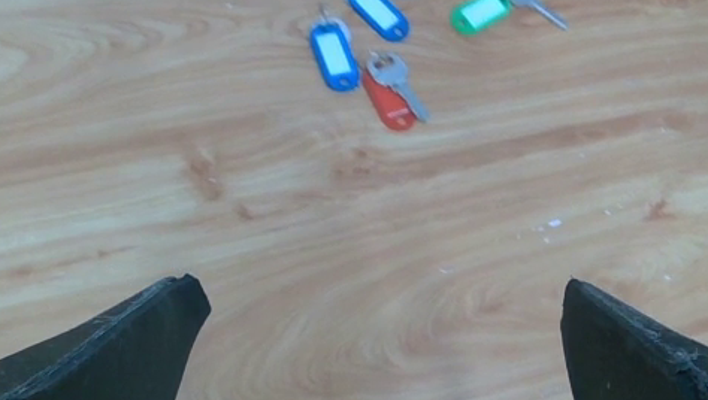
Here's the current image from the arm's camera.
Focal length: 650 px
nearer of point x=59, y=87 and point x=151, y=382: Point x=151, y=382
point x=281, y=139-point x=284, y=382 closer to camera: Point x=284, y=382
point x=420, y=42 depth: 17 in
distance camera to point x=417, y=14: 17 in
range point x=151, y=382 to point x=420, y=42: 13 in
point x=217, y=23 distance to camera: 16 in
